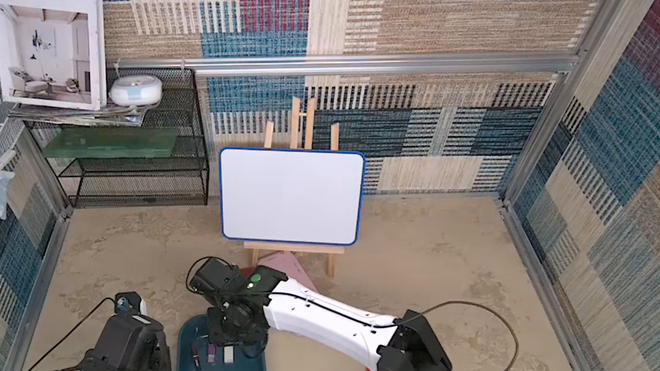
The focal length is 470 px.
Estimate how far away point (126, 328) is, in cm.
52.0
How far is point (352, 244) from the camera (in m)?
1.02
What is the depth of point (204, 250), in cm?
113.6
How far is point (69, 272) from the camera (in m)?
1.10
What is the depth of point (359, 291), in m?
1.05
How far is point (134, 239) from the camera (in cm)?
116.7
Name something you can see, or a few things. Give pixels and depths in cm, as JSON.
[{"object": "white board blue frame", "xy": [325, 205], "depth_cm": 97.5}]
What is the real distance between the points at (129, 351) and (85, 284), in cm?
60.7
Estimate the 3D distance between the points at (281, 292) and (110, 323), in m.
0.24
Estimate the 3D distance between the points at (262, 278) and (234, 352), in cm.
32.6
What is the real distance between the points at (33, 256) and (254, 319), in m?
0.72
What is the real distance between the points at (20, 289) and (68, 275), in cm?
10.8
